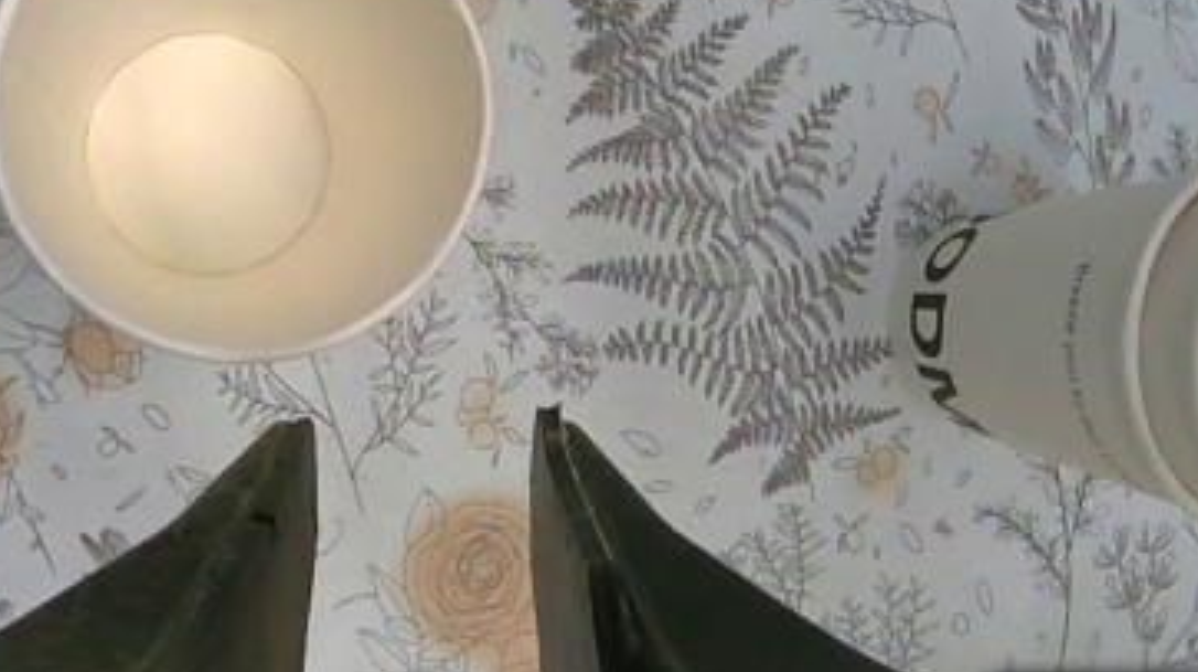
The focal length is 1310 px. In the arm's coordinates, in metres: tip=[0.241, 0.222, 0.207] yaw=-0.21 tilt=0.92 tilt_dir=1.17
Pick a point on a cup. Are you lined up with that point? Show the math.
Cup: pixel (239, 87)
Going straight down, the gripper lands at: (252, 371)
Gap right in the image ≈ -0.004 m
Gap up in the image ≈ 0.073 m
Image right, in the arm's axes = (cos(yaw), sin(yaw)) = (cos(-0.21), sin(-0.21)) = (0.978, -0.208)
Image up, in the arm's axes = (-sin(yaw), cos(yaw)) = (0.208, 0.978)
Move = gap right × image right + gap up × image up = -0.004 × (0.978, -0.208) + 0.073 × (0.208, 0.978) = (0.011, 0.072) m
New position = tip + move = (0.241, 0.222) + (0.011, 0.072) = (0.252, 0.294) m
Length of the move = √(0.011² + 0.072²) = 0.073 m
Lined up (within 0.02 m)? 0.073 ≥ 0.02, so no
